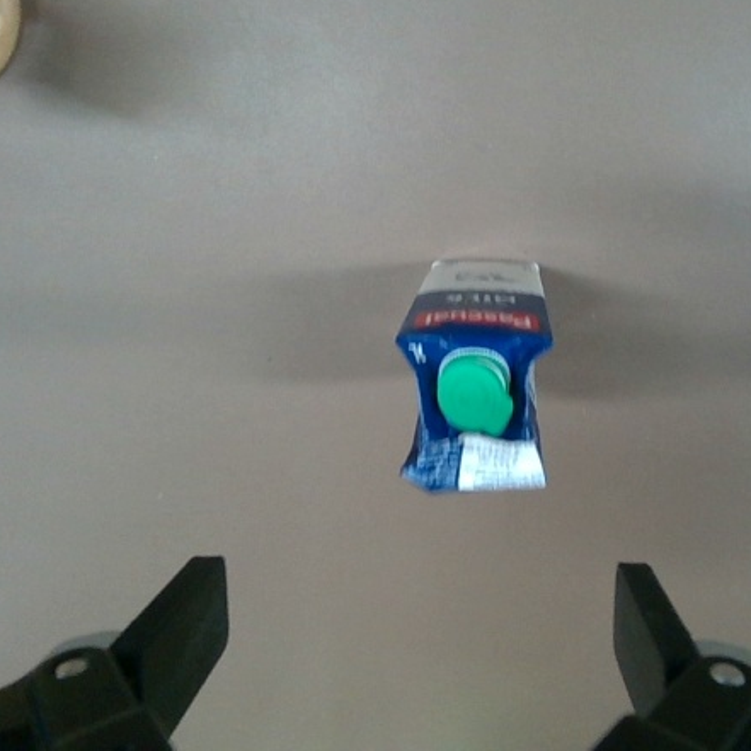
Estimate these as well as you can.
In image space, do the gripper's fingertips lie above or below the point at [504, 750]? In the frame, the gripper's fingertips are above the point at [504, 750].
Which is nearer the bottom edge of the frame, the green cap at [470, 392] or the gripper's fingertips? The gripper's fingertips are nearer the bottom of the frame than the green cap at [470, 392].
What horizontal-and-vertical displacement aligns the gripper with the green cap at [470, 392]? Slide 1.3 cm to the right and 3.3 cm up.
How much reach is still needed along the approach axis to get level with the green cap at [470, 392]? 12.2 cm from the fingertips.
